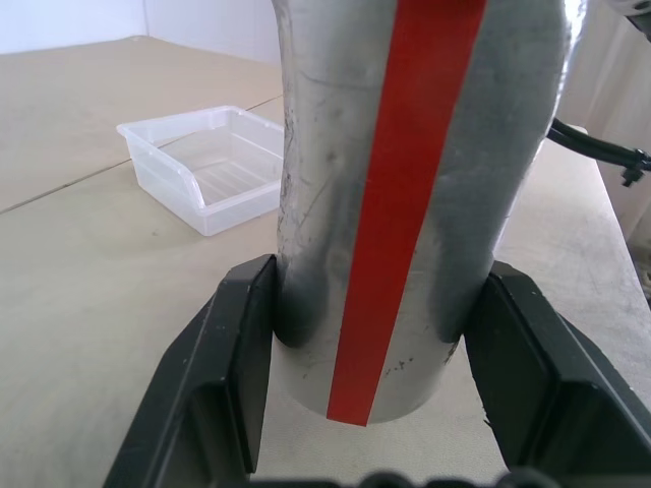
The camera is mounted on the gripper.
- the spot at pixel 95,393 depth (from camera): 159 mm
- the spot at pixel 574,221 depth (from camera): 315 mm
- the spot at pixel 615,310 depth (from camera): 229 mm
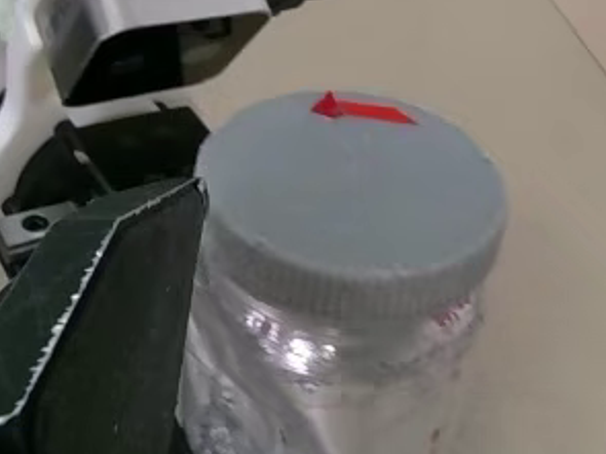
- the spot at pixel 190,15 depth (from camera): 168 mm
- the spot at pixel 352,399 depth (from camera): 132 mm
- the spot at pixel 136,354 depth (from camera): 81 mm
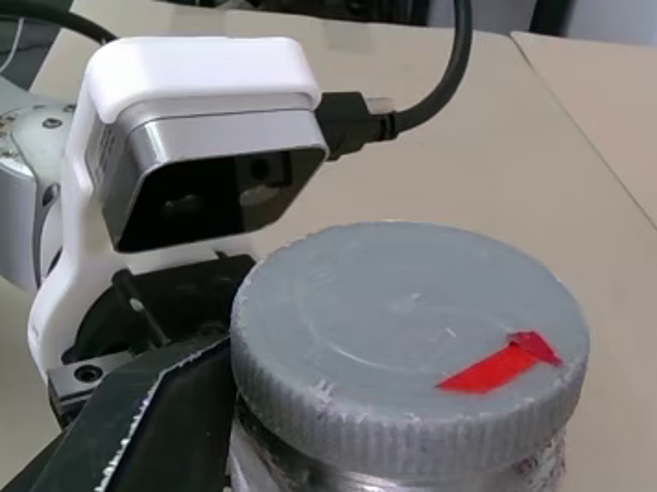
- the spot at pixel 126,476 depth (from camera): 65 mm
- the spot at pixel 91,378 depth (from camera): 159 mm
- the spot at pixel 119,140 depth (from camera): 143 mm
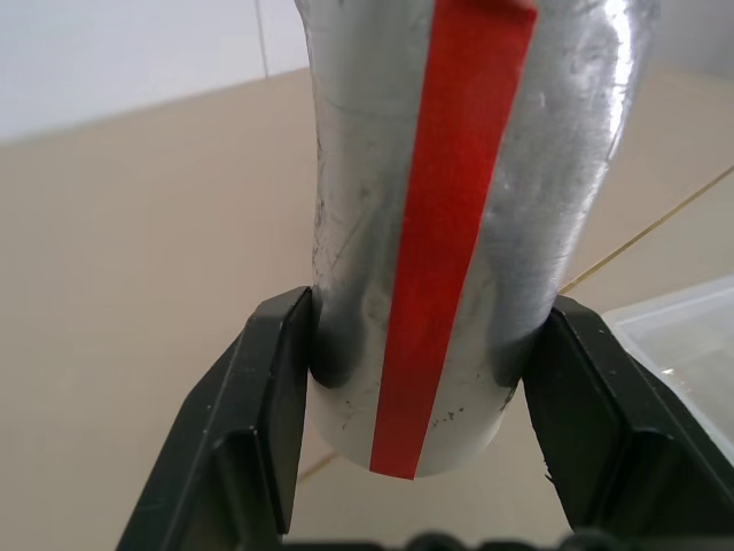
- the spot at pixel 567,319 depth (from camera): 77 mm
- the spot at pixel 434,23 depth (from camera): 52 mm
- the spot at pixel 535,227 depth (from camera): 63 mm
